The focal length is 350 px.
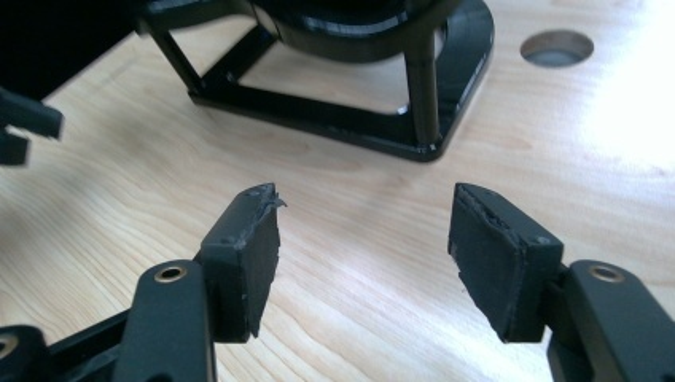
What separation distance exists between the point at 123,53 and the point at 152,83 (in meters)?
0.131

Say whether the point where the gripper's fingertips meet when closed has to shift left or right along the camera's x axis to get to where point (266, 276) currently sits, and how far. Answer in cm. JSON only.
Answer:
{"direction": "left", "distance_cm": 2.6}

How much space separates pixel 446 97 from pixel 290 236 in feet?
0.494

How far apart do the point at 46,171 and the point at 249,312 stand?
41.0 cm

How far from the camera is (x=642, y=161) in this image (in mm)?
199

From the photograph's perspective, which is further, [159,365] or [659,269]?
[659,269]

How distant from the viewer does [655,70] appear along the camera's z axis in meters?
0.234

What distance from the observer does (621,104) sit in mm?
225

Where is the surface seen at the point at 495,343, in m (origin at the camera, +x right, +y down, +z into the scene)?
(0.077, 0.074, 0.166)

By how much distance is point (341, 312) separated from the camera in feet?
0.637

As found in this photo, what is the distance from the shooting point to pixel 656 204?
183 millimetres

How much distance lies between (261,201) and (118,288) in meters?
0.218

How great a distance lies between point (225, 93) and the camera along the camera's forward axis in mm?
336

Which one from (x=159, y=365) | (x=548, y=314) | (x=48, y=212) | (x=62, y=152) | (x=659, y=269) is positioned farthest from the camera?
(x=62, y=152)

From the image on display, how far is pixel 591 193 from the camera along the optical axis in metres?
0.196

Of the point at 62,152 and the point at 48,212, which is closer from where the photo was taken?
the point at 48,212

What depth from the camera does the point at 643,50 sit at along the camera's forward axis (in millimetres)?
246

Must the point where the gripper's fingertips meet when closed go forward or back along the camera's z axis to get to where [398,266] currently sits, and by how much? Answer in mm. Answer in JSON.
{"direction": "forward", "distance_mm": 89}

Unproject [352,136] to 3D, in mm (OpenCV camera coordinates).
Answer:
(12, -41, 259)

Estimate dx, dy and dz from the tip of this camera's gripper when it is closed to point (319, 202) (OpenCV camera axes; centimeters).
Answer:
(-2.1, 0.2, 13.0)

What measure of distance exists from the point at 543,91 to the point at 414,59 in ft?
0.421

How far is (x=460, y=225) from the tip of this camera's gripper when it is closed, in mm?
31

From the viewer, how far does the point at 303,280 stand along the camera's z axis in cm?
21.2

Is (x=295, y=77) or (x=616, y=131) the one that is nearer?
(x=616, y=131)

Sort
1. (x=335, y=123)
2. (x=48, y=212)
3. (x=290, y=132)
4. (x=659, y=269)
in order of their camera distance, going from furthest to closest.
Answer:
(x=48, y=212) → (x=290, y=132) → (x=335, y=123) → (x=659, y=269)

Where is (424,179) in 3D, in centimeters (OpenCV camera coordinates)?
(5.8, -0.8, 23.1)

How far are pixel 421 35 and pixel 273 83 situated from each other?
21.0 centimetres
